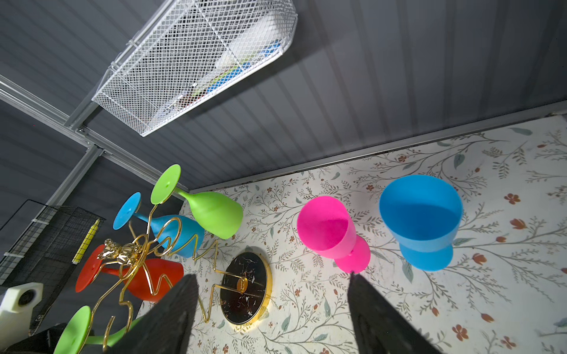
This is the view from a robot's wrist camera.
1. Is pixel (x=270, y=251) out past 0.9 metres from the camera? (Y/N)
N
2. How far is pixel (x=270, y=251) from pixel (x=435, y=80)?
roughly 0.497 metres
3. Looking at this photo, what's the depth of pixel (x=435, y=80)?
That's 0.371 metres.
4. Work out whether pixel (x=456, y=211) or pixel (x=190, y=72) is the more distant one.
Probably pixel (x=190, y=72).
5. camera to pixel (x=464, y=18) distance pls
0.293 metres or so.
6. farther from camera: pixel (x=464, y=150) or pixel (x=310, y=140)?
Pixel (x=310, y=140), it's more distant.
